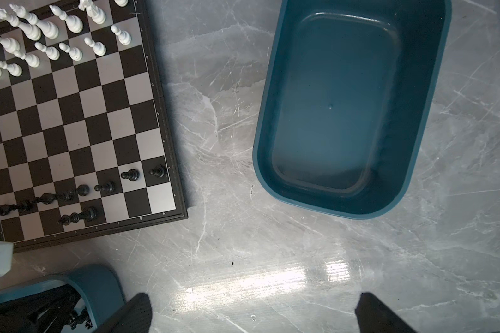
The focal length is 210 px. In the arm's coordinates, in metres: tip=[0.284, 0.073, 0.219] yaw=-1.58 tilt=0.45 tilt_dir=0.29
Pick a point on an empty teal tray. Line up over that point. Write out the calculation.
Empty teal tray: at (426, 97)
Where the gripper would land: (271, 214)
Gap right in the image ≈ 0.155 m
Gap up in the image ≈ 0.124 m
Image right, in the arm's axes = (cos(yaw), sin(yaw)) = (cos(-1.58), sin(-1.58)) = (-0.009, -1.000)
Image up, in the arm's axes = (-sin(yaw), cos(yaw)) = (1.000, -0.009)
Move = gap right × image right + gap up × image up = 0.155 × (-0.009, -1.000) + 0.124 × (1.000, -0.009) = (0.123, -0.156) m
Target = tip + move = (0.284, 0.073) + (0.123, -0.156) = (0.407, -0.083) m
Distance to move = √(0.123² + (-0.156)²) = 0.199 m
Lined up before moving (within 0.02 m)? 0.199 ≥ 0.02, so no
